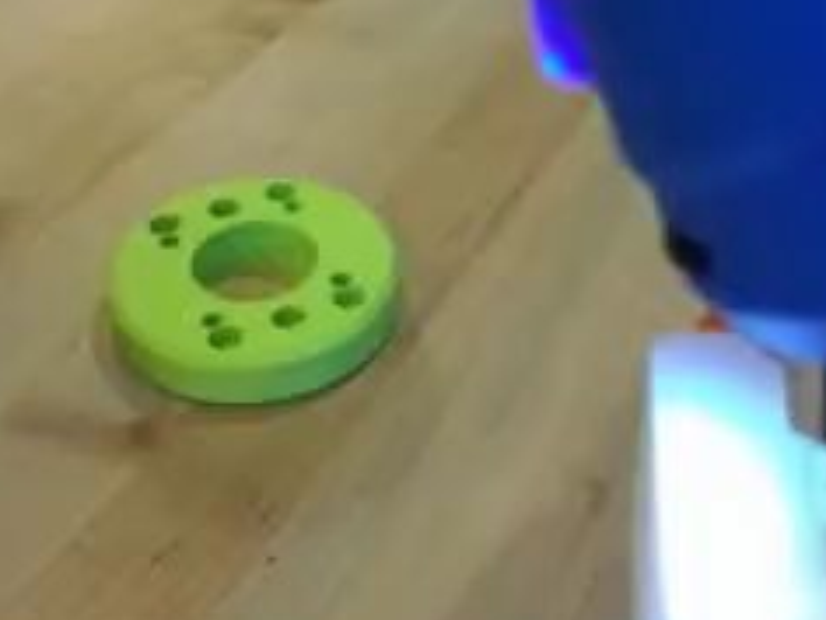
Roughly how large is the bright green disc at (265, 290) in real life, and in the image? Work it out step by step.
Real size: about 8.5 cm
Edge pixels: (110, 290), (397, 290)
Size in the image = 397 - 110 = 287 px
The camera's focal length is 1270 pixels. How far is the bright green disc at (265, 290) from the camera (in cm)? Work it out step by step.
Depth = focal length * real size / size in the image = 1270 * 8.5 / 287 = 37.6 cm
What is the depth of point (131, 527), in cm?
33.7
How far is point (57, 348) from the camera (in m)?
0.387
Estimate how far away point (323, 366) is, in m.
0.371
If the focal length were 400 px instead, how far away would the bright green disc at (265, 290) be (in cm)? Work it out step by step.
Depth = focal length * real size / size in the image = 400 * 8.5 / 287 = 11.8 cm
